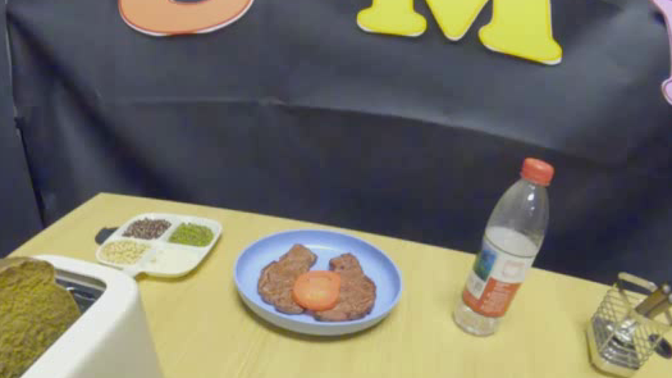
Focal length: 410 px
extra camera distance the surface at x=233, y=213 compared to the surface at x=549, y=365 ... 11.3 inches
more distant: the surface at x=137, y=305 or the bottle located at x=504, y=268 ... the bottle located at x=504, y=268
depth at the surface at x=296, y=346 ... 15.5 inches
